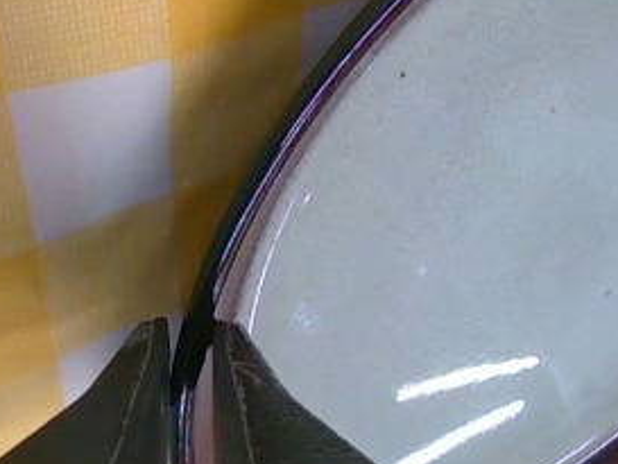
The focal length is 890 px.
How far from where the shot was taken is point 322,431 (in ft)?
0.32

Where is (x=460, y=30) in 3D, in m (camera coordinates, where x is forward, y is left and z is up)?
(0.147, -0.024, 0.032)

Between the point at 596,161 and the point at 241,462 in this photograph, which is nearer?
the point at 241,462

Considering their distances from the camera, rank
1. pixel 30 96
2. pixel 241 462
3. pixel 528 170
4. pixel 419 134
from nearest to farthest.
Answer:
pixel 241 462 → pixel 30 96 → pixel 419 134 → pixel 528 170

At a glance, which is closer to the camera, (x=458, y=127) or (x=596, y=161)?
(x=458, y=127)

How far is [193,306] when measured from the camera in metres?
0.13

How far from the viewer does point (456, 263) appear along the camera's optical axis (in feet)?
0.59

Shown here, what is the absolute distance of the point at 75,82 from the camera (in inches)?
4.95

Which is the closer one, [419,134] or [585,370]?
[419,134]

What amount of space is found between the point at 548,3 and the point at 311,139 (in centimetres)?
4.7

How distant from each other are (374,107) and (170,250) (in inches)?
1.64

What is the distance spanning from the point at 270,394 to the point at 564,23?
90 millimetres

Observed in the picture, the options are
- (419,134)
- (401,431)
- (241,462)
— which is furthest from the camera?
(401,431)

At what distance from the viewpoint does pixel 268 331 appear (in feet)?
0.53

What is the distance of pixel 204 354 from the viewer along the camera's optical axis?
139 millimetres

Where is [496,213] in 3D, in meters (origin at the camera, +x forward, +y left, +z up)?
(0.178, -0.036, 0.003)

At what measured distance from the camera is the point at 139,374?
114mm

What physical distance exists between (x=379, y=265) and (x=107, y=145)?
5.9cm

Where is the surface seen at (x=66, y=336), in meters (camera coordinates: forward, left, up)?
(0.149, 0.042, -0.018)

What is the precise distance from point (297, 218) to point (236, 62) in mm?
29

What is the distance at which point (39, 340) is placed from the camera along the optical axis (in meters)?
0.15

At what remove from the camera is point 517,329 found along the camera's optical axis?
20.4 cm
